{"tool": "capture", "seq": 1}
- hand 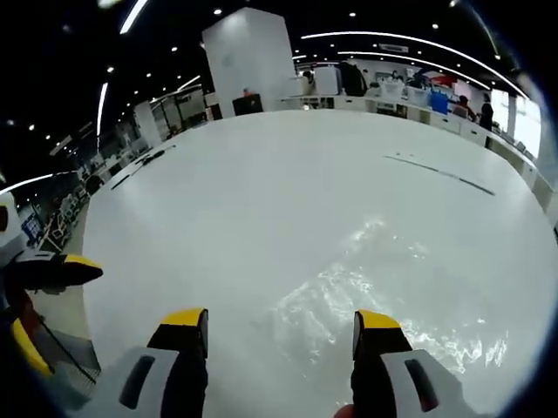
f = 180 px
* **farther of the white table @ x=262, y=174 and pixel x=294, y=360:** The white table @ x=262, y=174.
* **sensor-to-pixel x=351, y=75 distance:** 150 centimeters.
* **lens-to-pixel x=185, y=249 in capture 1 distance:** 21 centimeters.
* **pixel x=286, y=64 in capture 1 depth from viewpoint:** 188 centimeters.
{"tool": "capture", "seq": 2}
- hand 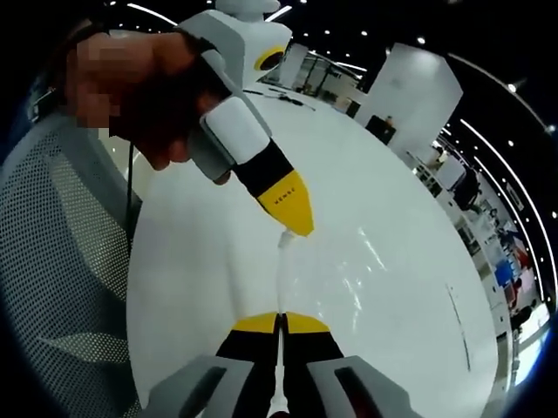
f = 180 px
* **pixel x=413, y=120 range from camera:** 156 centimeters.
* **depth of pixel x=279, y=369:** 12 centimeters.
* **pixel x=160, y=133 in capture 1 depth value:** 402 centimeters.
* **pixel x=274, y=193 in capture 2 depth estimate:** 10 centimeters.
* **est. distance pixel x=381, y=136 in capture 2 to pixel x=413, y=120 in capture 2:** 51 centimeters.
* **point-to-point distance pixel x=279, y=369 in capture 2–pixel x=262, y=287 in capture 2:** 8 centimeters.
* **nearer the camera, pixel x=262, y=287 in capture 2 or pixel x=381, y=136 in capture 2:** Pixel x=262, y=287 in capture 2.
